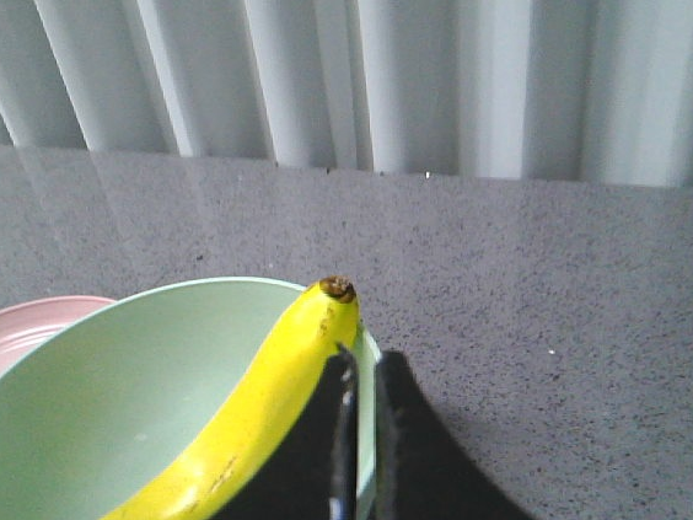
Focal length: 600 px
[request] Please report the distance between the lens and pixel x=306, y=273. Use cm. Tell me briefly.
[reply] About 51.6 centimetres.
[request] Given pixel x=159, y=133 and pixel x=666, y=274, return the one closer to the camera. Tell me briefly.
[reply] It's pixel x=666, y=274.
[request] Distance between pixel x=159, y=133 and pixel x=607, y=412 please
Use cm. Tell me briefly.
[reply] Best guess: 65.6 centimetres.
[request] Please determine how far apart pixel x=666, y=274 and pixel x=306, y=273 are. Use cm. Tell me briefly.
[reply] roughly 28.3 centimetres
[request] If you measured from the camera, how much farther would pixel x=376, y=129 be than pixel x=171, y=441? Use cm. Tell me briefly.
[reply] Roughly 30.3 centimetres.
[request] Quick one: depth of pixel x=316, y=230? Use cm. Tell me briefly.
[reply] 57.3 centimetres, roughly.
